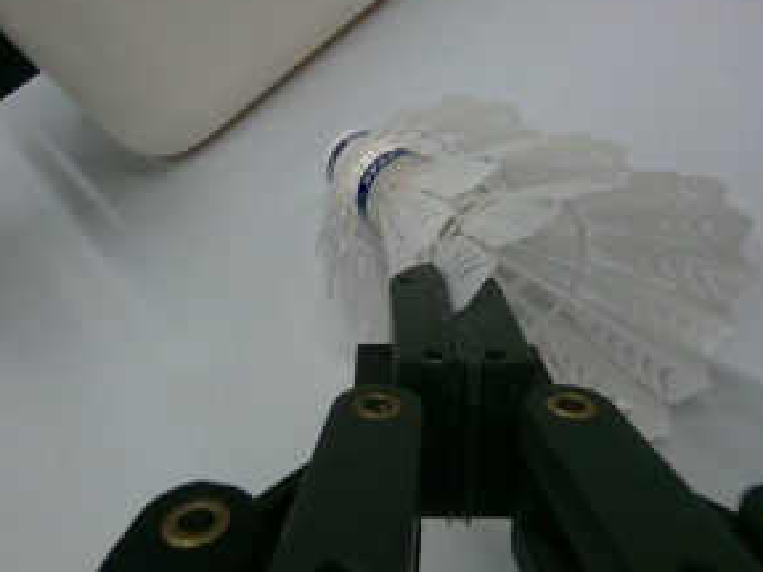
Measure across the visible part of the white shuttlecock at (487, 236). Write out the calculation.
Physical span: about 11.3 cm
Edges: (329, 178), (734, 328)
Span in the image = sqrt((734 - 329)^2 + (328 - 178)^2) = 432 px
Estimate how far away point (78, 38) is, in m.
0.21
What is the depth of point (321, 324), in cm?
17.4
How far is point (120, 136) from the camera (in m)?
0.26
